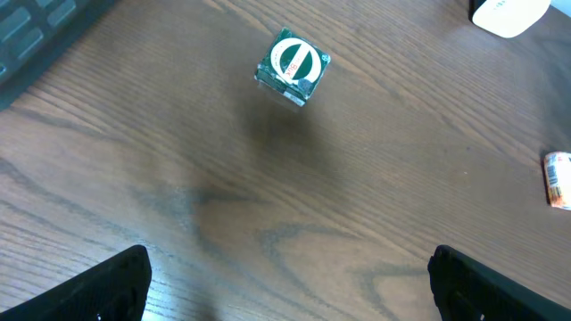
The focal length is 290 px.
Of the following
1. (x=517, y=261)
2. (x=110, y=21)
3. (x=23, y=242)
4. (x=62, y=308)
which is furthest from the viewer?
(x=517, y=261)

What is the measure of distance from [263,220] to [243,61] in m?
0.17

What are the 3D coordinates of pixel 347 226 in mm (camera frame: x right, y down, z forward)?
(63, 69, 306)

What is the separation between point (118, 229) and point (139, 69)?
0.15 m

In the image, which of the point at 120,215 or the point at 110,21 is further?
the point at 110,21

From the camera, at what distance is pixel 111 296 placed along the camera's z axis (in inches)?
3.10

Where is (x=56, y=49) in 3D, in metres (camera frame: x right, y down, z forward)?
(-0.203, -0.099, 0.252)

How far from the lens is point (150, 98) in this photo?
0.910 feet

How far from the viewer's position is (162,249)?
0.819 ft

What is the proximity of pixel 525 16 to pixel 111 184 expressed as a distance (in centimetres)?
57.1

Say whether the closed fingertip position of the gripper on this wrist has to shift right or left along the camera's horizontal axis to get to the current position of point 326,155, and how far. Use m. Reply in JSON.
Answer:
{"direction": "right", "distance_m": 0.043}

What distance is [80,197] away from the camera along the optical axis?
0.790 feet

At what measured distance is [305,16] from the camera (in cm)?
35.6

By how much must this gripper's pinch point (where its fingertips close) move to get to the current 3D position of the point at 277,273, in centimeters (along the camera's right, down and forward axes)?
(-0.9, 7.2, 17.8)

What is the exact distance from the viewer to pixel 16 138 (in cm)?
23.7

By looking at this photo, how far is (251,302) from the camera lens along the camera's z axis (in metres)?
0.26

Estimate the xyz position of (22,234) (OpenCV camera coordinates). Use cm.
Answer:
(-20.6, 5.7, 22.3)

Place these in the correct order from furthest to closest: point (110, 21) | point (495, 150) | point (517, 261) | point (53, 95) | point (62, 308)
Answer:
1. point (495, 150)
2. point (517, 261)
3. point (110, 21)
4. point (53, 95)
5. point (62, 308)

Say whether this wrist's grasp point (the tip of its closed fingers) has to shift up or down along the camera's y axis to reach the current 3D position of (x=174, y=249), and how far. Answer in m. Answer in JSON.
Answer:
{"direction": "down", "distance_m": 0.043}

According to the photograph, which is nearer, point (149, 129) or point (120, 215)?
point (120, 215)

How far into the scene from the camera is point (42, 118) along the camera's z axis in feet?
0.81

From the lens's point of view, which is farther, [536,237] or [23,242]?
[536,237]

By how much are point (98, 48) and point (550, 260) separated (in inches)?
23.16

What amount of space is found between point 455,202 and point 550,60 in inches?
13.93

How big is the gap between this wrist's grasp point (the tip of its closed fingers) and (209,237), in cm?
18.6

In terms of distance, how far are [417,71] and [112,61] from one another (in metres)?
0.36

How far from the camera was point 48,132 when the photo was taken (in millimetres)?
245
